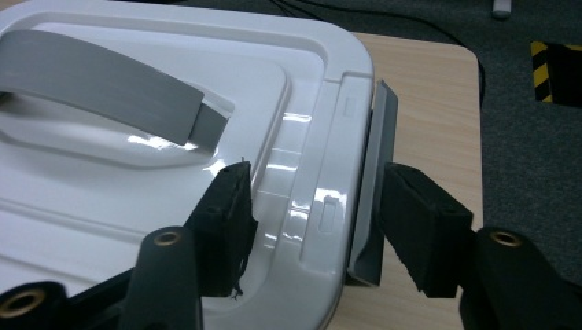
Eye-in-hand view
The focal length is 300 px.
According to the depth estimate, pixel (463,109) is 29.3cm from the camera.
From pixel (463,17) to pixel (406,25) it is 26.9cm.
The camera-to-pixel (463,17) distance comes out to 138.6cm.
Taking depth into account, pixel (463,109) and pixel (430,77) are 5.0cm apart.
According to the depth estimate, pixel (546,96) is 110.1cm from the camera.
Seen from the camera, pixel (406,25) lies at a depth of 138.3cm.
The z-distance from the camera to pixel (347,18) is 143.5cm.
